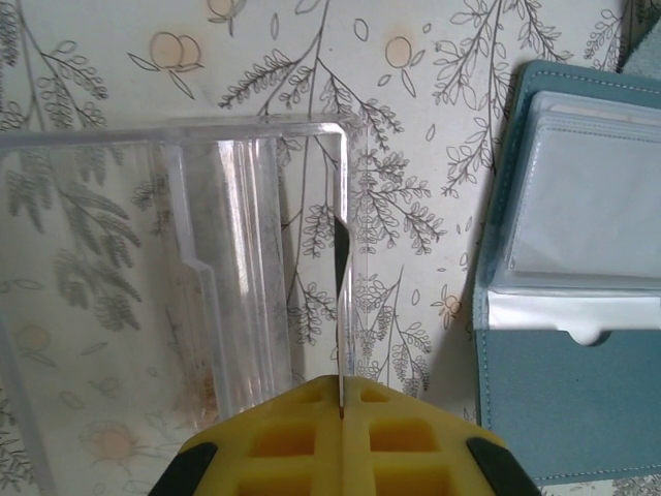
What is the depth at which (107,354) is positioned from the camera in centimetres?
13.6

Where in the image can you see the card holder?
[578, 402]

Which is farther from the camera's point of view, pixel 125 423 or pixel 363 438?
pixel 125 423

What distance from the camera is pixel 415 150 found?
0.138 meters

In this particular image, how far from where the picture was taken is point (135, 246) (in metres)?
0.127

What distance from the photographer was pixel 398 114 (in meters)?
0.133

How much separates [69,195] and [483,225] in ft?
0.461

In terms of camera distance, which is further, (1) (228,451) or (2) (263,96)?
(2) (263,96)

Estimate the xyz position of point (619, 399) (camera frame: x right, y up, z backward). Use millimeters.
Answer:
(116, -62, -163)

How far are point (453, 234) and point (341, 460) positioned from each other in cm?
10.9

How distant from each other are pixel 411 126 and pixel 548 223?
0.205ft

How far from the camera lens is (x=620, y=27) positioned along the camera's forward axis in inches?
5.55

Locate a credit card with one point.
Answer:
(340, 310)

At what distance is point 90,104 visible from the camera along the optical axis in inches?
4.45

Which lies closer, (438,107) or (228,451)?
(228,451)

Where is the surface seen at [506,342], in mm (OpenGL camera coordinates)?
(67, -37, -156)

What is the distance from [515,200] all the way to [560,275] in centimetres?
3.7

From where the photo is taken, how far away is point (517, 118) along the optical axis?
0.140 metres

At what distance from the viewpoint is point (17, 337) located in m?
0.128
